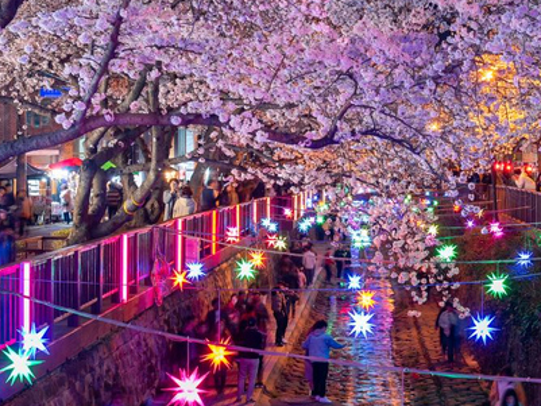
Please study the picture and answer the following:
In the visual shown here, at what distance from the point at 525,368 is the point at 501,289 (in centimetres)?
280

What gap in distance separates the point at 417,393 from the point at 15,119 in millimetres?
27560

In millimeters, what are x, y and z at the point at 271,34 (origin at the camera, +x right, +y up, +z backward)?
(18, 2342, -12878)

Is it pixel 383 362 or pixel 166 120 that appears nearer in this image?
pixel 166 120

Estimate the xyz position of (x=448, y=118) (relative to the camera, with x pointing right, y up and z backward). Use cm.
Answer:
(294, 140, -1517)

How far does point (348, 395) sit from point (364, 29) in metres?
9.16

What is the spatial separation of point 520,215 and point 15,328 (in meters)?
20.9

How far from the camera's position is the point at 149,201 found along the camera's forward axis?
21068 millimetres

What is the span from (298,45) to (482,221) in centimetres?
1627

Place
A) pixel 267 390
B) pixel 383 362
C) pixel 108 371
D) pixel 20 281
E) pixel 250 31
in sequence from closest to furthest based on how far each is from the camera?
pixel 20 281 → pixel 108 371 → pixel 250 31 → pixel 267 390 → pixel 383 362

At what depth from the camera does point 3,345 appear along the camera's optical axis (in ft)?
29.6

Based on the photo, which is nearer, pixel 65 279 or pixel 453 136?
pixel 65 279

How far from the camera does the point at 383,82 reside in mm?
12759

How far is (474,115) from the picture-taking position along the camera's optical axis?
14.4 meters

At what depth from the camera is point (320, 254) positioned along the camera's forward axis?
3322cm

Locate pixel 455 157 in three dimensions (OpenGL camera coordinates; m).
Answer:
(2.76, 0.68, -13.70)

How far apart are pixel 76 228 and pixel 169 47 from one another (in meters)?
5.45

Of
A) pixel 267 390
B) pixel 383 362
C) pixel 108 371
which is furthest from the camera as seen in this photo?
pixel 383 362

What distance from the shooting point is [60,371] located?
10262 millimetres

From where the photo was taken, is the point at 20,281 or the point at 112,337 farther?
the point at 112,337

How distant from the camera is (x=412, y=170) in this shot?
49.4ft

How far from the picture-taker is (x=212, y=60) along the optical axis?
13.0 metres

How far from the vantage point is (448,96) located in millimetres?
13730
